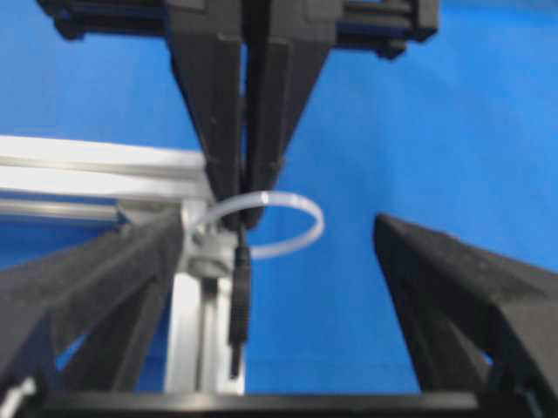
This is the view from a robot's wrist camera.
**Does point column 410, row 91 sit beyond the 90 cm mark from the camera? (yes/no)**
no

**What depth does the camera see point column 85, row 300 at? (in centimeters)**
9.2

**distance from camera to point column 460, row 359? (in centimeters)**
11.5

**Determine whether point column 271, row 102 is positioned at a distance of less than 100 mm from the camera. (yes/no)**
no

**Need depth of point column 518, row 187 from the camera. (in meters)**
0.335

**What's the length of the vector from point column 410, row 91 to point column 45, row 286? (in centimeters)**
32.4

